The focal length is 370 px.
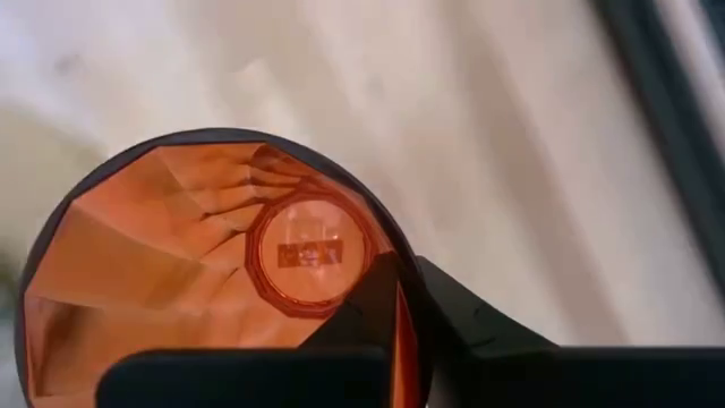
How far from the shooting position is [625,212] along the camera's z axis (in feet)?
0.681

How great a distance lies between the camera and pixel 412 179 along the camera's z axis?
9.04 inches

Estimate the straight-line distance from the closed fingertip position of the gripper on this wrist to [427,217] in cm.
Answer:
12.6

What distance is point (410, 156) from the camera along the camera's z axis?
0.747 ft

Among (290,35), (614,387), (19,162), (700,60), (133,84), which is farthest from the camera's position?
(19,162)

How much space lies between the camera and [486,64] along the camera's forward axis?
21.0cm

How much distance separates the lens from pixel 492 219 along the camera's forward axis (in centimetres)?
22.3

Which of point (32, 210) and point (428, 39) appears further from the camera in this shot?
point (32, 210)

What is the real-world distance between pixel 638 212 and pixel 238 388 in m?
0.240

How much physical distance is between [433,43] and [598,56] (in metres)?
0.090

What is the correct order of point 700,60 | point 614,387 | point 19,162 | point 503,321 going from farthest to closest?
point 19,162 → point 700,60 → point 503,321 → point 614,387

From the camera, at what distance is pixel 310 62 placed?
0.231 metres

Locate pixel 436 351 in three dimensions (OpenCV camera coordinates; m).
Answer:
(0.014, 0.029, 0.073)

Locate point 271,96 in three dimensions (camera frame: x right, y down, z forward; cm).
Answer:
(-6.2, -7.2, 24.0)

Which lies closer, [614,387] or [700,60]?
[614,387]

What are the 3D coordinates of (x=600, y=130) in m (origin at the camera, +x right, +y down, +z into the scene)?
(0.132, -0.042, 0.204)

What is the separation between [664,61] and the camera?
18.2 centimetres

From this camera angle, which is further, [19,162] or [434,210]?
[19,162]

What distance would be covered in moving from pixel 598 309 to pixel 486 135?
0.410ft

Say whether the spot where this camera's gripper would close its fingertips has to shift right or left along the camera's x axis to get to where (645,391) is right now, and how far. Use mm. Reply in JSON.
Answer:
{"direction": "right", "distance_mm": 16}

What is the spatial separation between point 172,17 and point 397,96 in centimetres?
16.3

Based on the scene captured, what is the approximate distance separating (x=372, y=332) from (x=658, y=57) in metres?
0.213

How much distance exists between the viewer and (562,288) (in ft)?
0.727

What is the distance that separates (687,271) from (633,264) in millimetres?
27

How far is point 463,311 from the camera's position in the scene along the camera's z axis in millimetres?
70

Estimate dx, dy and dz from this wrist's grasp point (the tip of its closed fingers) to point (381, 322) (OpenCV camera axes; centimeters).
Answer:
(-0.8, 0.2, -4.4)

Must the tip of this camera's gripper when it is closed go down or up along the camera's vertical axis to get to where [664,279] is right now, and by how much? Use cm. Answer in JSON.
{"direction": "down", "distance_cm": 2.3}
